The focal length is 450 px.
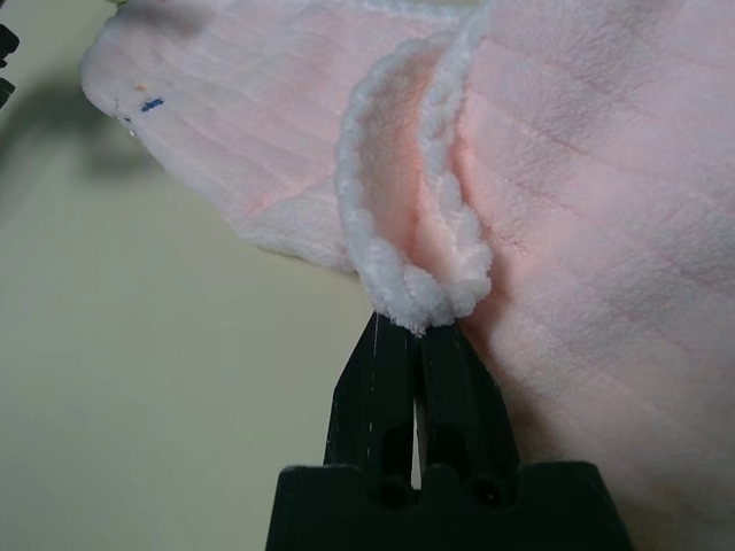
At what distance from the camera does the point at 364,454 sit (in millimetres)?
75

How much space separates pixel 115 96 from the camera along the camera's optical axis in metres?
0.235

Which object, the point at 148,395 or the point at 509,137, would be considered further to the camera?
the point at 148,395

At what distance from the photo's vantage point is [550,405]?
107 mm

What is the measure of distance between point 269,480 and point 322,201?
0.306 feet

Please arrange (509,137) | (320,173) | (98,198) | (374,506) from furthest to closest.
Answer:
(98,198) → (320,173) → (509,137) → (374,506)

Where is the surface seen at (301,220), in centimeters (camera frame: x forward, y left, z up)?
(15.3, 2.1, 1.9)

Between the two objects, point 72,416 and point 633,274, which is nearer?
point 633,274

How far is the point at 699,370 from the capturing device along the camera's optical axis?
9.6 centimetres

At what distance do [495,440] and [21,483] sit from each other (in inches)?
8.10

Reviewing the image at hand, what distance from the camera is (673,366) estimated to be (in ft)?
0.319

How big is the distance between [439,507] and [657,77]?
0.111m

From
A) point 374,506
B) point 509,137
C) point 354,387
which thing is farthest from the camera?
point 509,137

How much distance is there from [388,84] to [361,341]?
8.1 cm

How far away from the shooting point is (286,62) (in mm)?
191

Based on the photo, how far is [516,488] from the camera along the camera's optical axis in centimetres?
6.4

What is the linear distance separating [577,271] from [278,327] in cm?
10.5

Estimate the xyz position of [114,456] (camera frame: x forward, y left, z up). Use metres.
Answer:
(0.174, 0.097, -0.070)

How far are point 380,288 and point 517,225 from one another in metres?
0.044

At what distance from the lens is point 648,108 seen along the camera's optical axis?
10.9cm

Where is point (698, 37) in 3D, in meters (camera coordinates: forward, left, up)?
(0.107, -0.080, 0.057)

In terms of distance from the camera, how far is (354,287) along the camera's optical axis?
163 millimetres
